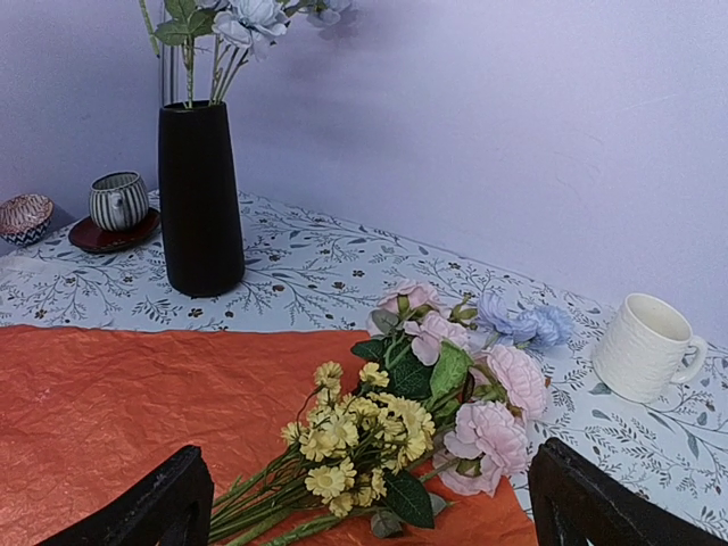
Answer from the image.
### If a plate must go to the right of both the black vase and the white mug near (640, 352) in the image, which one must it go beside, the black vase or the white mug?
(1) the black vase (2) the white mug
(2)

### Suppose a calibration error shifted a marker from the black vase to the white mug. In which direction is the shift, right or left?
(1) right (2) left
(1)

